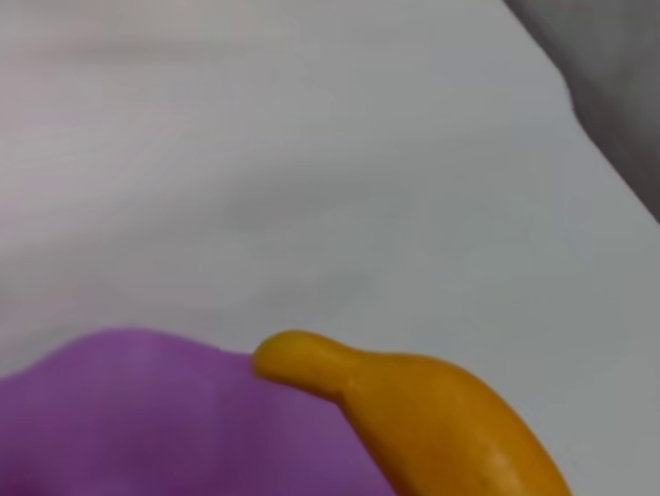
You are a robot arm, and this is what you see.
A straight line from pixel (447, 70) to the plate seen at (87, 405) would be 33.5 centimeters long.
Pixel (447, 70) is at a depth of 50.3 centimeters.
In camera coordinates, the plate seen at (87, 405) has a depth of 25.9 centimeters.
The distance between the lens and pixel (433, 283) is 39.3 centimeters.
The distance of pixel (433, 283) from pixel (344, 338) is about 6.5 centimeters.
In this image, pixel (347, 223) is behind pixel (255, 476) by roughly 11.2 centimeters.
